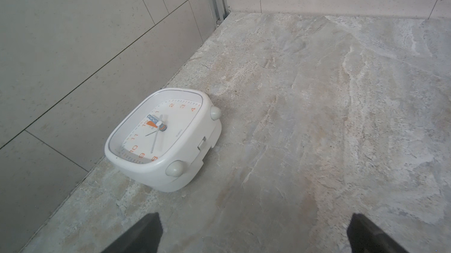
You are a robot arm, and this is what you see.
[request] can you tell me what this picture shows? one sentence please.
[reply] a white clock with rounded corners sits on a grey and beige marbled surface next to a tiled wall, with two dark gripper tips at the bottom edge.
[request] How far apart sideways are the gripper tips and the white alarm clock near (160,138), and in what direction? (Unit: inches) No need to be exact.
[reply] 3 left
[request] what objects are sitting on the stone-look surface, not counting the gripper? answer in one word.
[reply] clock
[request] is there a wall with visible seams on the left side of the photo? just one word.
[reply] yes
